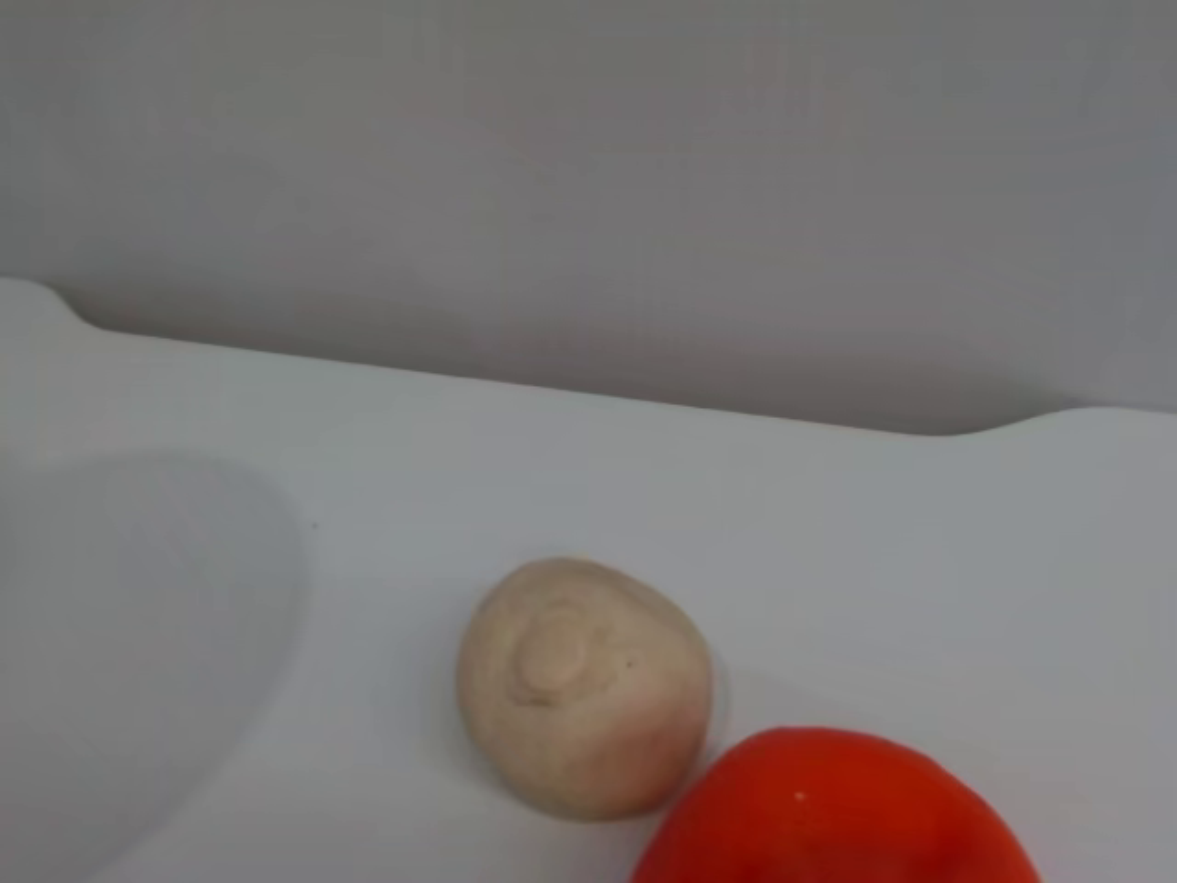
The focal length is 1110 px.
**Question:** The orange near (830, 810) is not as close as the small beige bun near (582, 685) to which side edge of the photo, left or right?
**Answer:** left

**Question:** Counting pixel columns from the left edge, does the orange near (830, 810) sit in a higher-numbered column than the small beige bun near (582, 685)?
**Answer:** yes

